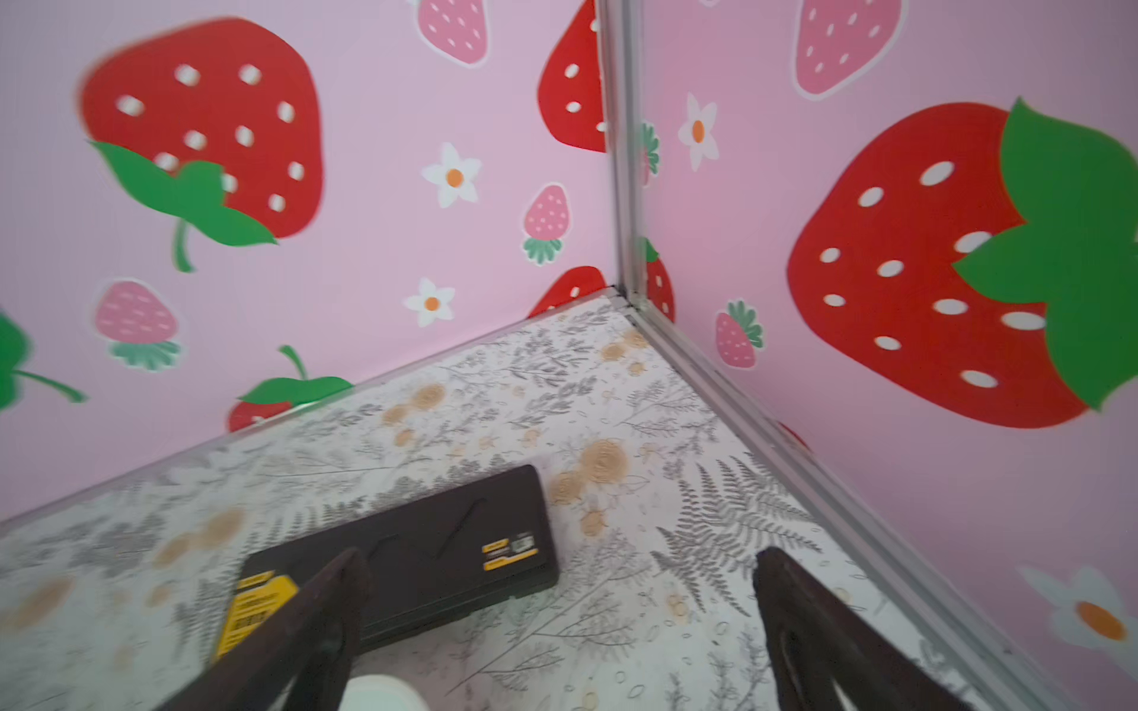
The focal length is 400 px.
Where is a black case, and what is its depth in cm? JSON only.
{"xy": [456, 551], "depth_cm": 30.1}
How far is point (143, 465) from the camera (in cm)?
47.5
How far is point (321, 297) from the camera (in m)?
0.459
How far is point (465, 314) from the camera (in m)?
0.539
